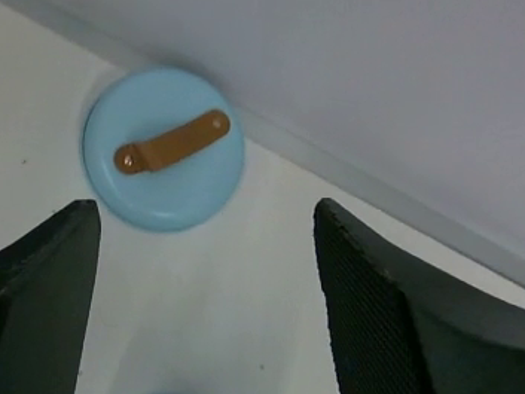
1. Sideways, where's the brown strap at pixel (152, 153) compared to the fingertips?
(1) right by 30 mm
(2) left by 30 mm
2
